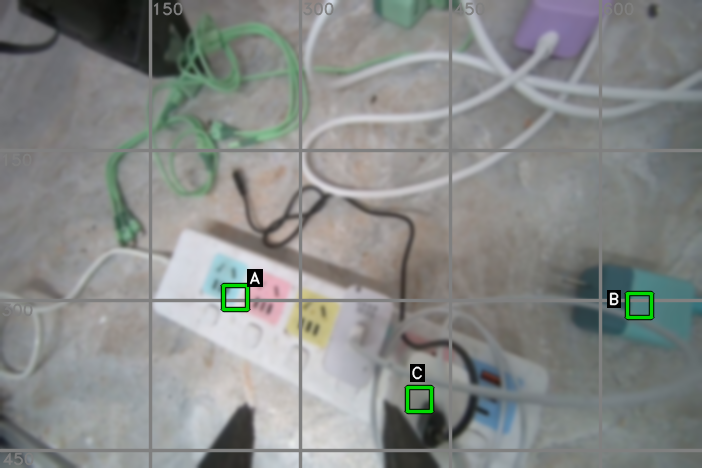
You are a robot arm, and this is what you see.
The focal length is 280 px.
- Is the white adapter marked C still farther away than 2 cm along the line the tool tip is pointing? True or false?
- true
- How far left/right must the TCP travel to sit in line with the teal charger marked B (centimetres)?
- right by 20.1 cm
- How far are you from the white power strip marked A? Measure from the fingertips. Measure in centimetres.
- about 15.9 cm
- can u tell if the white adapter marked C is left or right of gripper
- right
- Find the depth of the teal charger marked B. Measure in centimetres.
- about 17.2 cm
